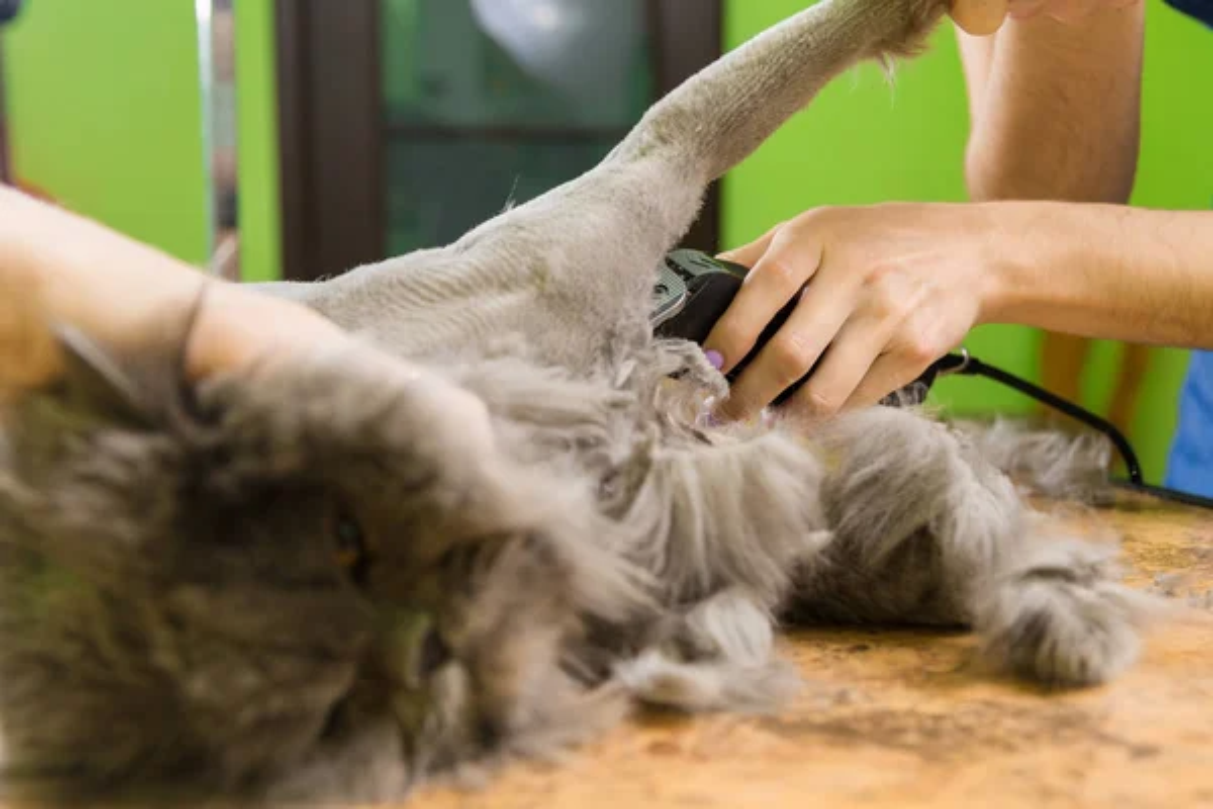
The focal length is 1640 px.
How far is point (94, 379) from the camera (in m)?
0.593
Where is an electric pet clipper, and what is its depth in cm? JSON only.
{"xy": [712, 296], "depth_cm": 85.8}
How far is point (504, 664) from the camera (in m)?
0.607
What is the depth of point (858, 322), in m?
0.910
